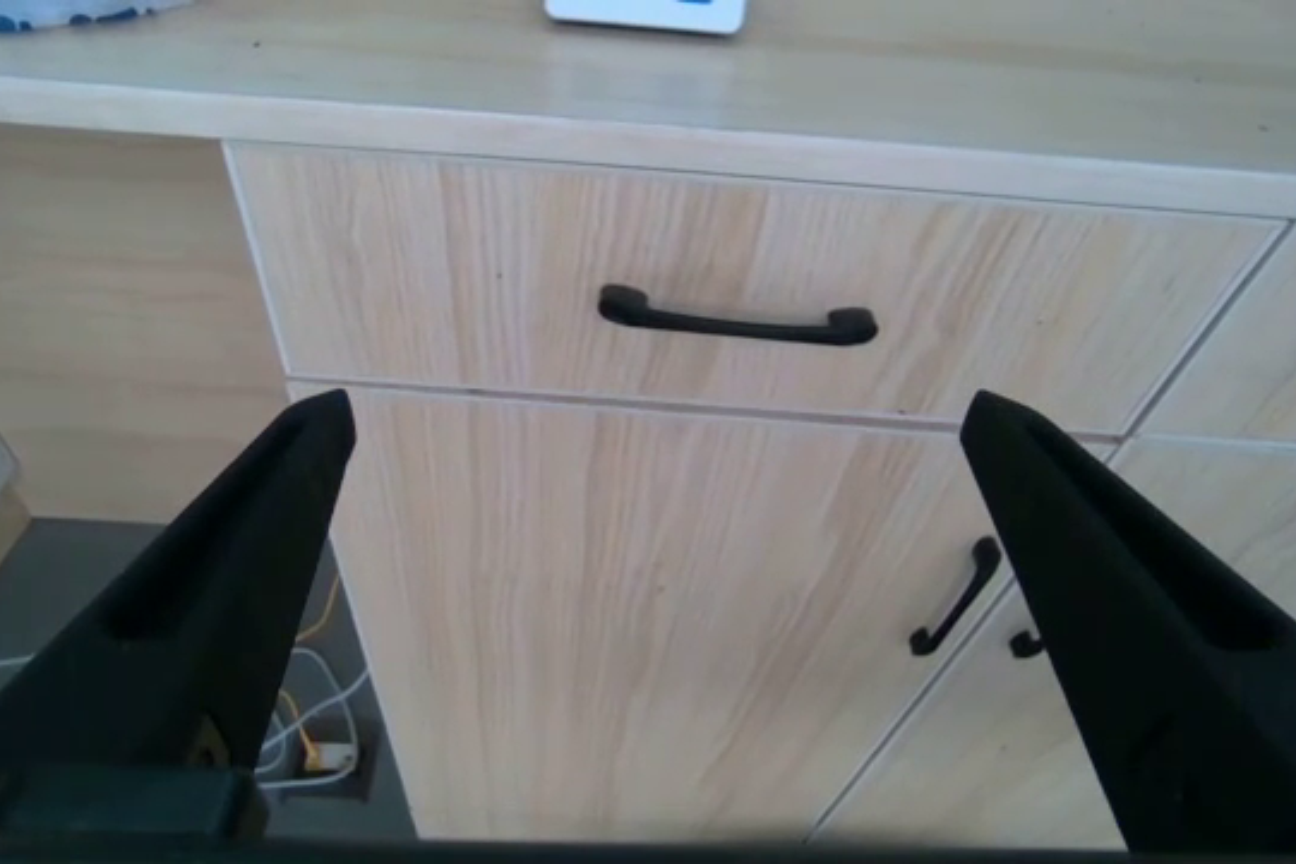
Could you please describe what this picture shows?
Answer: The picture shows two black gripper fingers in front of a light wood-grain cabinet with black handles, with a countertop above and some cables on the grey floor to the left.
Estimate the physical length of the drawers seen at <558, 265> from the picture. I need it in inches.
Answer: 17.6 inches
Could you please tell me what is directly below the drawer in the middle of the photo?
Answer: A cabinet door with a black handle is directly below the drawer.
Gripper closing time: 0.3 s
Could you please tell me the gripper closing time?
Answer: The gripper closing time is 0.3 s.
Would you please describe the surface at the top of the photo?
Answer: It is a light wood-grain countertop.
